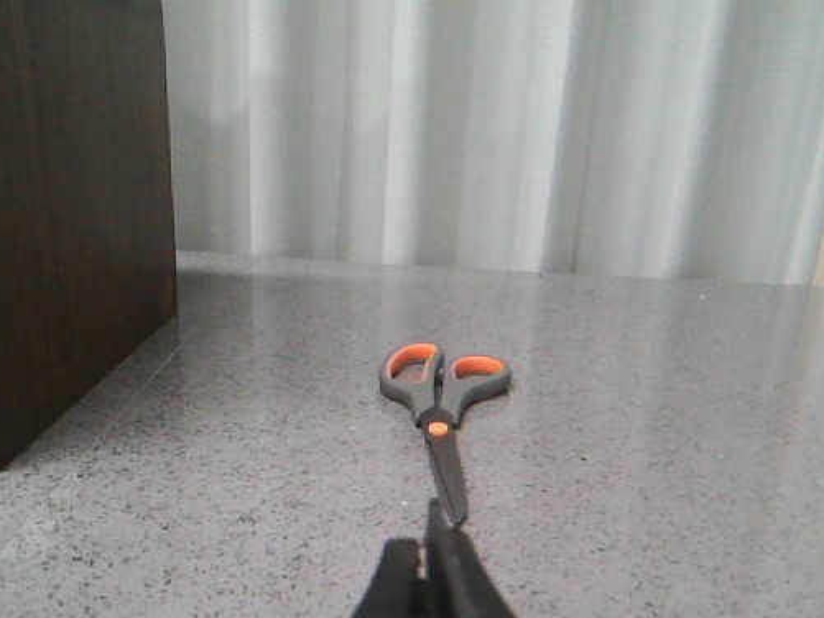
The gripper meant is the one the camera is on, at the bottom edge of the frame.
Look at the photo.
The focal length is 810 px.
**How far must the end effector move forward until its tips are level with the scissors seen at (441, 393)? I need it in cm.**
Close to 32.7 cm.

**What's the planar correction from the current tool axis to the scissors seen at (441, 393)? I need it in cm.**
It's 0.9 cm to the right and 9.9 cm down.

